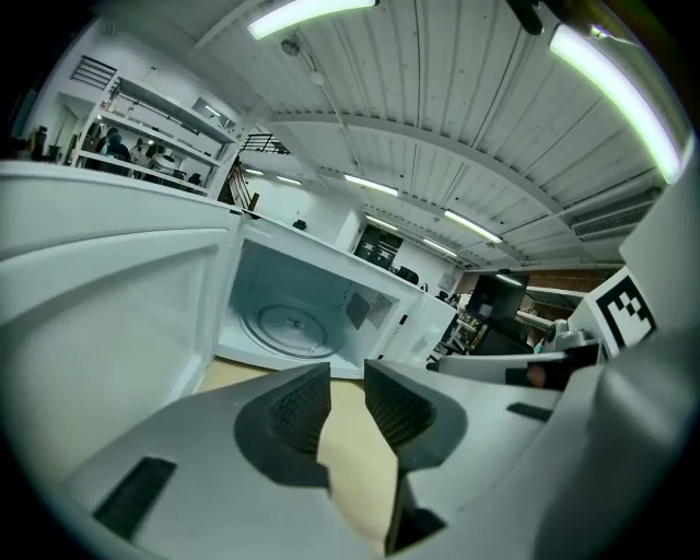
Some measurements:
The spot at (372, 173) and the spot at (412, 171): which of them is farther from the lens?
I'd go with the spot at (372, 173).

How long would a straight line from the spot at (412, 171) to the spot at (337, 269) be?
Approximately 3.30 meters.

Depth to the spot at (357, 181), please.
Around 3.15 meters.

